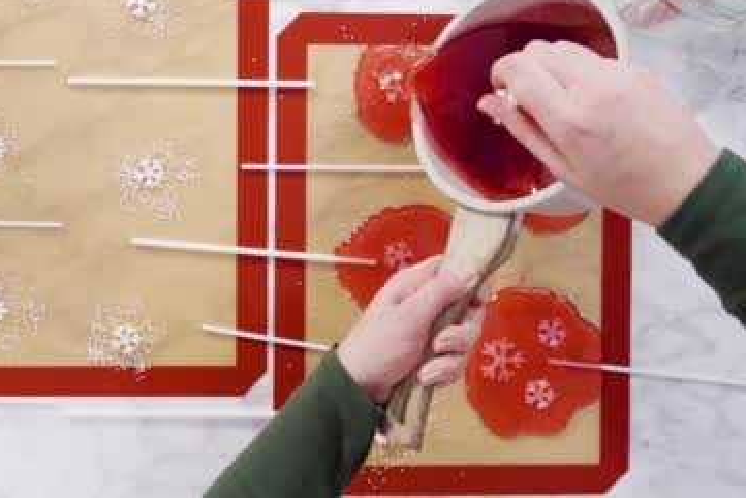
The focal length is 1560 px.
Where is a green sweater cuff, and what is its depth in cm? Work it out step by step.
Location: (348, 410)
Opposite edges: (329, 354), (364, 461)
Span in pixels = √((364 − 329)² + (461 − 354)²) = 113 px
True span ≈ 8.6 cm
Distance from the camera = focal length × true span / span in pixels = 1560 × 8.6 / 113 = 118.7 cm
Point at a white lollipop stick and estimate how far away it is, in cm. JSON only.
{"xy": [676, 377], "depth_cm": 137.2}
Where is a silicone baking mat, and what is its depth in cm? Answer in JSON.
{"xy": [85, 153], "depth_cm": 136.8}
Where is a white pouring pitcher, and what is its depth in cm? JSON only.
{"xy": [480, 211], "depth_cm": 114.8}
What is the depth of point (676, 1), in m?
1.294
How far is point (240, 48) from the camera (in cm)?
136.4
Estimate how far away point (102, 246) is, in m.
1.369
